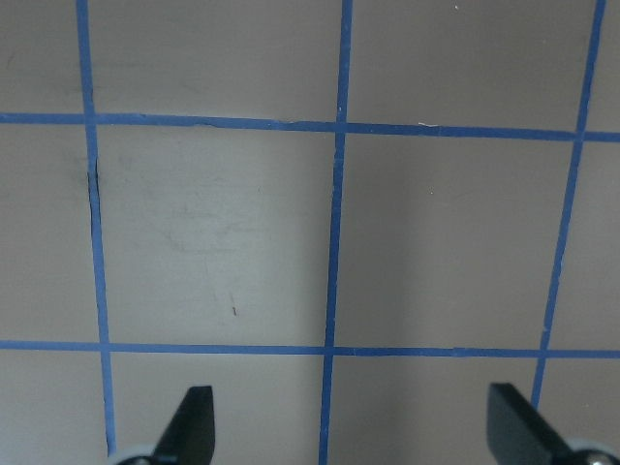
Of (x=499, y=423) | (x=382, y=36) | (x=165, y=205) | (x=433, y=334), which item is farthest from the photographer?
(x=433, y=334)

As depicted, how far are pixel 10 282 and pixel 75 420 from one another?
6.69 inches

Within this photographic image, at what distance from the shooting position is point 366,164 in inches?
17.59

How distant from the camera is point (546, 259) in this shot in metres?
0.476

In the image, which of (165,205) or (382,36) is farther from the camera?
(165,205)

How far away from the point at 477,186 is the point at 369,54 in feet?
0.555

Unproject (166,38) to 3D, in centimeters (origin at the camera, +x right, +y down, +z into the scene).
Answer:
(-13.7, -17.9, 41.4)

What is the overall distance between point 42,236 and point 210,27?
0.266 meters

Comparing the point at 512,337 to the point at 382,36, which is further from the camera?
the point at 512,337

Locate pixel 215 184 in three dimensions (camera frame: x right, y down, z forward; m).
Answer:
(-0.098, -0.047, 0.446)

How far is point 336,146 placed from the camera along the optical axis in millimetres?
442

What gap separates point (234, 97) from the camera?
1.404ft

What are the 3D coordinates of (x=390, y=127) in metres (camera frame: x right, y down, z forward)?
(0.075, -0.102, 0.440)

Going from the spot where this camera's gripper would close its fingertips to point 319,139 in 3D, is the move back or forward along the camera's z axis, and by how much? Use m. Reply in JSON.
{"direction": "forward", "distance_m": 0.279}

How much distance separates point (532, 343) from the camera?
0.498m

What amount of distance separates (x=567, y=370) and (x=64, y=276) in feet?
1.829

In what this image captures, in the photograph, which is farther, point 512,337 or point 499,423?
point 512,337

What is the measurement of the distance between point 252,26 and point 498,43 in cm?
23.3

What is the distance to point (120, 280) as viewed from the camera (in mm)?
464

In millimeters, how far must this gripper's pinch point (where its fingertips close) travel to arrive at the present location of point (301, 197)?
307

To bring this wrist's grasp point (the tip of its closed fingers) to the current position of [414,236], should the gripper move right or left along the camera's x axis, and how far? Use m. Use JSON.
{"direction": "right", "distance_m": 0.092}

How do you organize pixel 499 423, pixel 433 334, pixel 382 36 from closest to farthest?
pixel 499 423
pixel 382 36
pixel 433 334

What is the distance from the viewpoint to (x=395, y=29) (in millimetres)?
420

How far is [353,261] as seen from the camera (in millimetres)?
469

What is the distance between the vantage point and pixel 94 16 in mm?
408

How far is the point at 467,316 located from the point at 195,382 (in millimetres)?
307

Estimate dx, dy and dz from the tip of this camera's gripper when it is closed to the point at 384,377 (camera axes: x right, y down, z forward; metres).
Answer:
(0.066, 0.104, 0.340)
